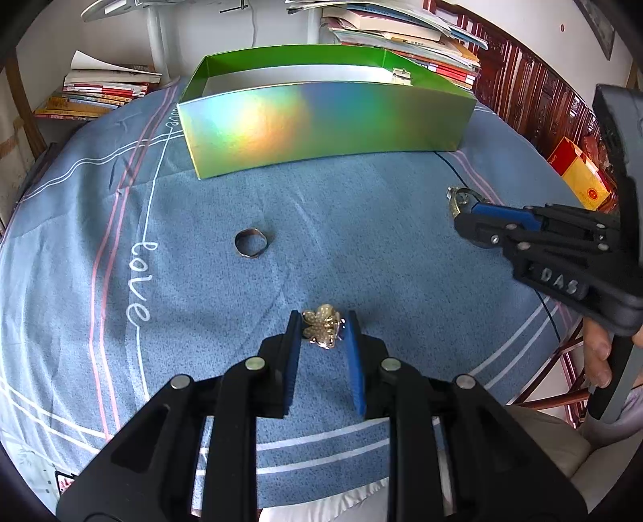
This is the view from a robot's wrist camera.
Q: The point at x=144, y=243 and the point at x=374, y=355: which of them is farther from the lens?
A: That's the point at x=144, y=243.
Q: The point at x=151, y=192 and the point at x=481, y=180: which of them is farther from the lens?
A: That's the point at x=481, y=180.
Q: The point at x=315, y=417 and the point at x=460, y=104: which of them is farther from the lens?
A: That's the point at x=460, y=104.
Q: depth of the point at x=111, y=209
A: Roughly 6.6 inches.
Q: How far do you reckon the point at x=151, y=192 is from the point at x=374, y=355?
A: Somewhere around 8.6 inches.
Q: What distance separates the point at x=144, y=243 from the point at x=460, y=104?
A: Just about 12.1 inches.
